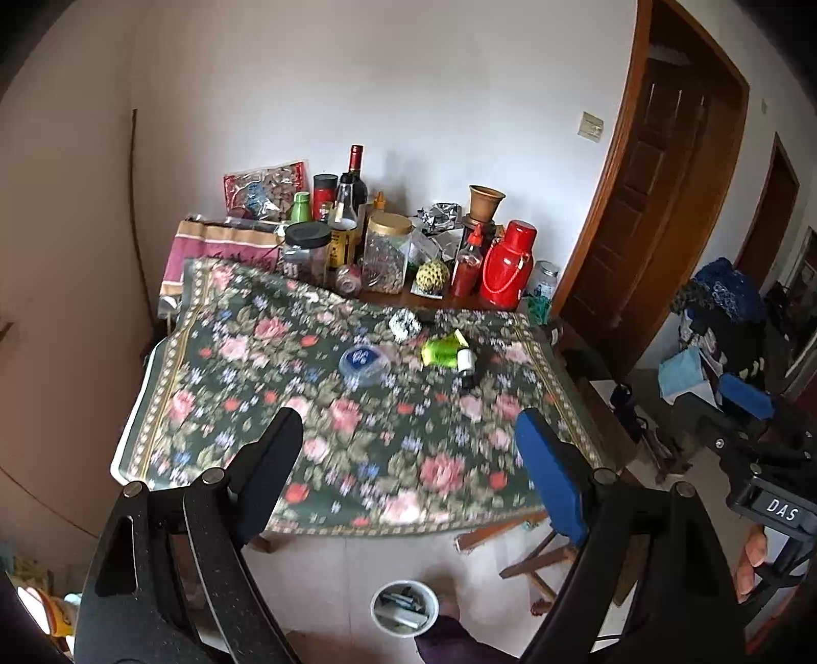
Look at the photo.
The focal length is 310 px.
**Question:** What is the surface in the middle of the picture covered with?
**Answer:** It is covered with a dark green cloth with a pink flower pattern.

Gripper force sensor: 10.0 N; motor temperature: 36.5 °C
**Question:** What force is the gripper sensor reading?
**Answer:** 10.0 N

**Question:** Tell me which of the red thermos near <507, 266> and the green tube near <445, 351> sits nearer to the lens. Answer in a sentence.
**Answer:** That's the green tube.

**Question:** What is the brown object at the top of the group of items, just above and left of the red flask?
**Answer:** A flower pot

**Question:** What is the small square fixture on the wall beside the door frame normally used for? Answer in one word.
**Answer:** Switching

